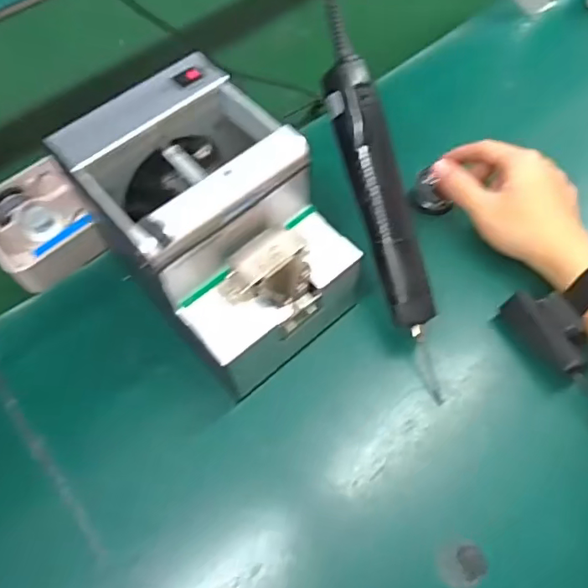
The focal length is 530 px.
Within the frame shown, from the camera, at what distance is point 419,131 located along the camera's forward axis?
61.7 cm

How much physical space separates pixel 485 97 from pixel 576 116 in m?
0.108

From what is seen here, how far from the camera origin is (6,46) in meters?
1.184

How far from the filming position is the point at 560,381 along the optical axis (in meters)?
0.398

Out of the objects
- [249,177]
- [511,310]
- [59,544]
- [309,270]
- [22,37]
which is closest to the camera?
[249,177]

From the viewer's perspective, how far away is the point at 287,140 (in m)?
0.336

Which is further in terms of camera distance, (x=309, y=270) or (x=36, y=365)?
(x=36, y=365)

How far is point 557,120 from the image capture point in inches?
24.63

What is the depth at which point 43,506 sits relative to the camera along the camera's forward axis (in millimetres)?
620

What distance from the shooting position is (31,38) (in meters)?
1.222

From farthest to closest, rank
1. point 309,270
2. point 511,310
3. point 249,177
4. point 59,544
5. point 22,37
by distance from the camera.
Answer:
point 22,37
point 59,544
point 511,310
point 309,270
point 249,177

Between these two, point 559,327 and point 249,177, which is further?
point 559,327

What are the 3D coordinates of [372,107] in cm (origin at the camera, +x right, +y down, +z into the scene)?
(5.7, -13.5, 38.8)

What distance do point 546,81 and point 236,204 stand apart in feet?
1.548

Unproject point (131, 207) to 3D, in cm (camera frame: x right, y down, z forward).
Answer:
(-11.7, -6.3, 38.6)

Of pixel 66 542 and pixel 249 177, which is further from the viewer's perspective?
pixel 66 542

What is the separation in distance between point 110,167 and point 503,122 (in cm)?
47.8

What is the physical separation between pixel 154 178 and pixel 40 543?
0.490 m

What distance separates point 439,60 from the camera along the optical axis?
0.595 meters

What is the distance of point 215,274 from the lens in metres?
0.363

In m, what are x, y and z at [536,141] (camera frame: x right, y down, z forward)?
(0.290, -0.183, 0.638)

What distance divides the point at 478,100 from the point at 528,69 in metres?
0.063

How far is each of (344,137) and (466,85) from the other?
29.5 centimetres
